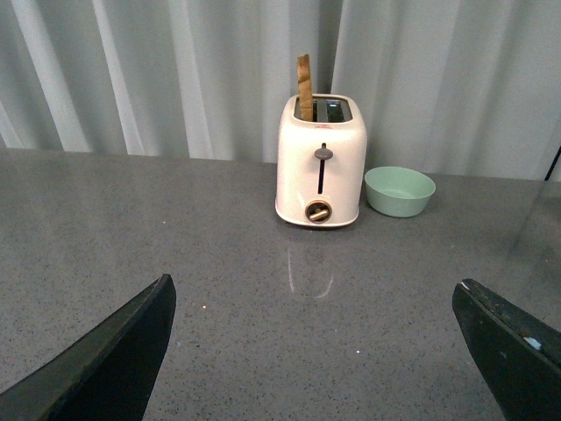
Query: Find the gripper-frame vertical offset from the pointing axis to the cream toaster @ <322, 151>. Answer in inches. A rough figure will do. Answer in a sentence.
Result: The up/down move of the end effector in its own frame that lines it up with the cream toaster @ <322, 151> is 3 inches down.
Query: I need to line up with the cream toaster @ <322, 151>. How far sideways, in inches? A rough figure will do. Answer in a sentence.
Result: Taken left-right from the claw, the cream toaster @ <322, 151> is located 2 inches right.
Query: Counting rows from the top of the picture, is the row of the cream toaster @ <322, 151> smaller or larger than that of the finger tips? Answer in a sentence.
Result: The row number is smaller for the cream toaster @ <322, 151>.
